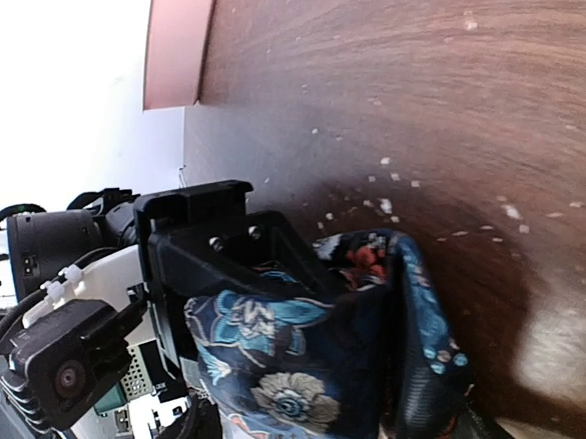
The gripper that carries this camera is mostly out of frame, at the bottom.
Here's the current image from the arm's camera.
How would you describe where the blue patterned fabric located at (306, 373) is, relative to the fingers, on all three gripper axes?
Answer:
0.7 cm to the left; 2.1 cm up; 0.1 cm back
